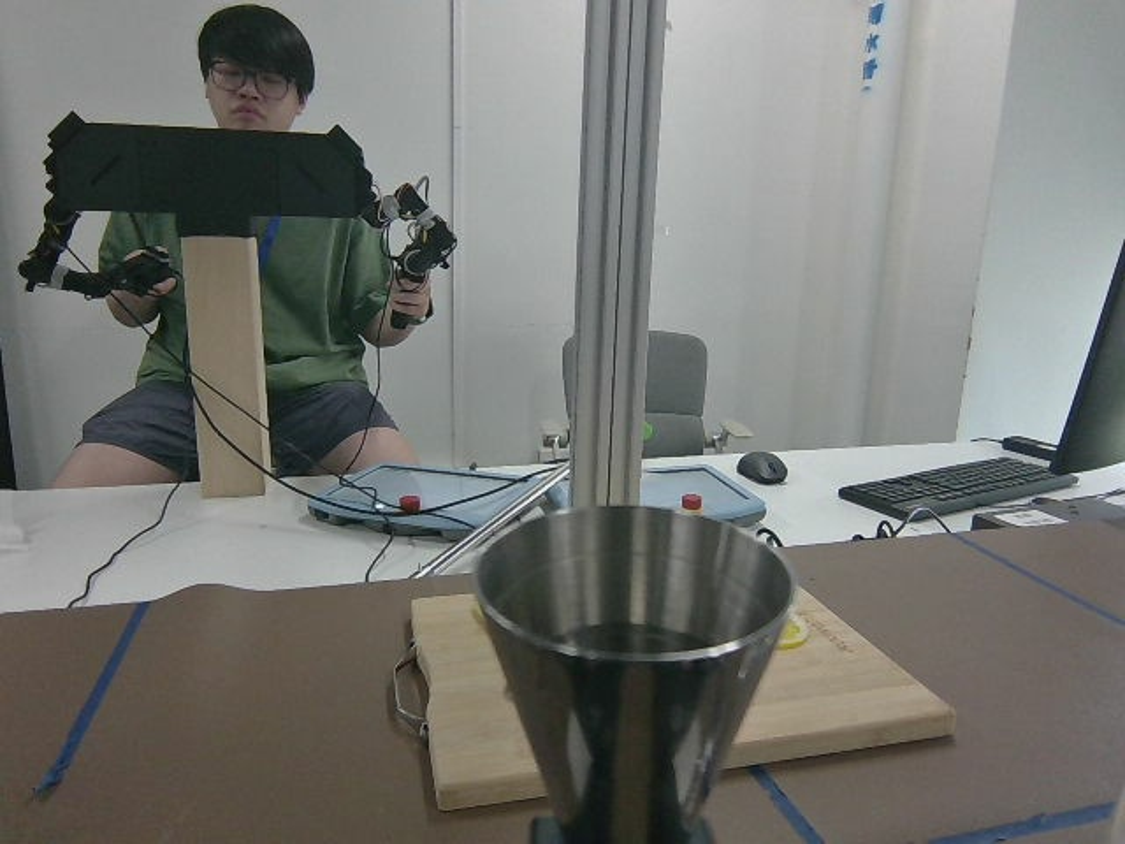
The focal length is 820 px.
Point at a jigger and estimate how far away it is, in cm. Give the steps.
Position in the image: (600, 681)
Endpoints: (505, 675), (760, 675)
Apparent size = 760 - 505 = 255 px
Physical size: about 5.1 cm
Depth = focal length * physical size / apparent size = 820 * 5.1 / 255 = 16.4 cm
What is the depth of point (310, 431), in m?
1.53
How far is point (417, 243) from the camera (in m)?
1.33
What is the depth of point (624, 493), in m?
0.74
